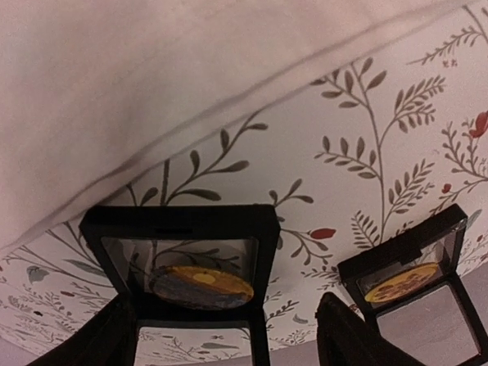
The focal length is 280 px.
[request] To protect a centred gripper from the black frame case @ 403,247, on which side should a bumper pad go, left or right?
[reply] right
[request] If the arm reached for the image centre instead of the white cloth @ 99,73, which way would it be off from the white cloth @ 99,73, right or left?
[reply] right
